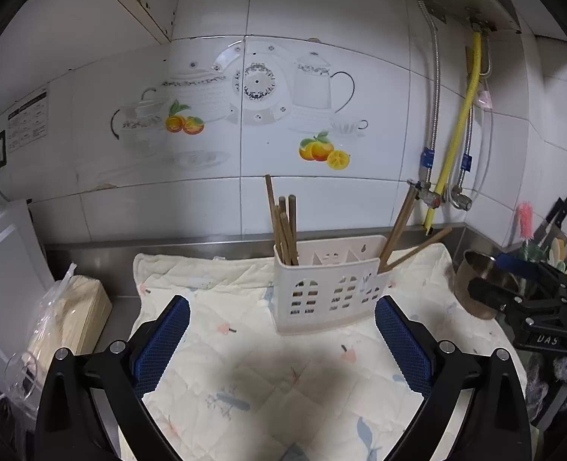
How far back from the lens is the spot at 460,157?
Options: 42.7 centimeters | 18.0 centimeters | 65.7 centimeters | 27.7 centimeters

42.7 centimeters

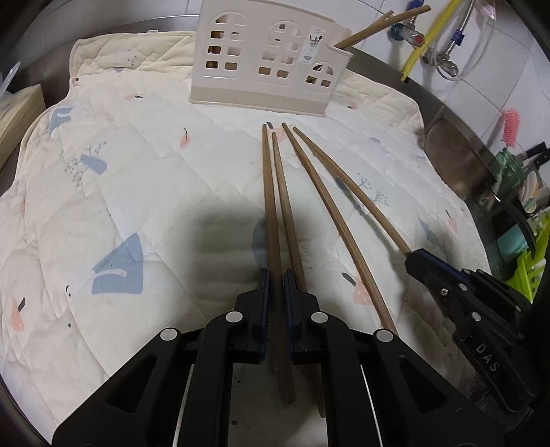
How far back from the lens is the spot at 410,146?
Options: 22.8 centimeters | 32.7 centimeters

32.7 centimeters

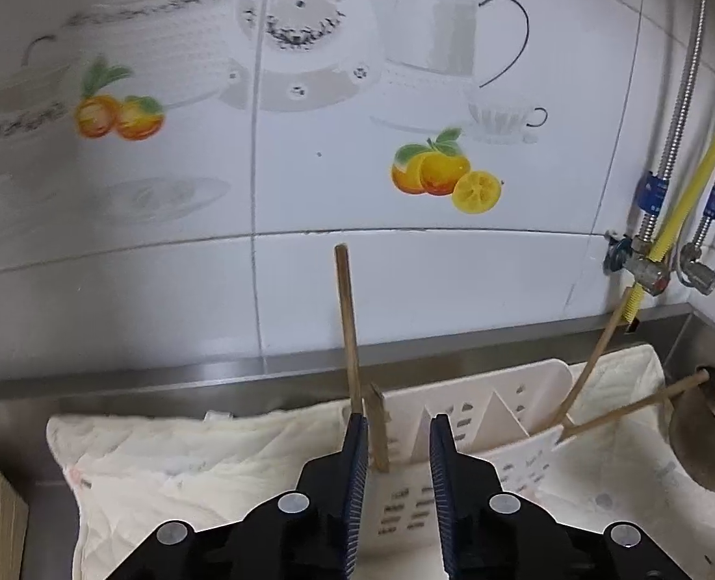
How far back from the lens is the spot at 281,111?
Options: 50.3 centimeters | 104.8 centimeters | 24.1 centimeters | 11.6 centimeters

24.1 centimeters

